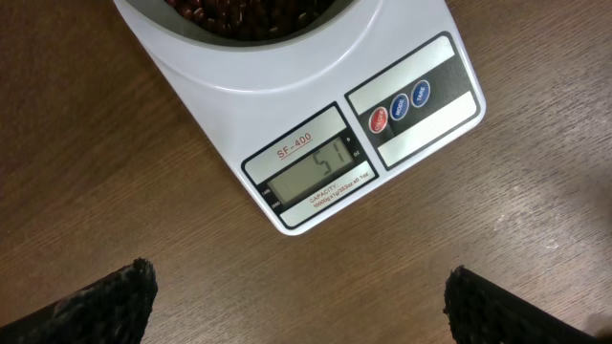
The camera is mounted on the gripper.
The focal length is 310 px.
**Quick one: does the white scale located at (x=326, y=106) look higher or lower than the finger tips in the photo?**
higher

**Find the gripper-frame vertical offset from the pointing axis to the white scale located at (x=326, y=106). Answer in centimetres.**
2.7 centimetres up

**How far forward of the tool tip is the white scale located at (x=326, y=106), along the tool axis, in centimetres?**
10.9 centimetres

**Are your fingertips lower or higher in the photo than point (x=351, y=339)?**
higher

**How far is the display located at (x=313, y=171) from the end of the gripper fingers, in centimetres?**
10.3 centimetres

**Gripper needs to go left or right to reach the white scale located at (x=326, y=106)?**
right

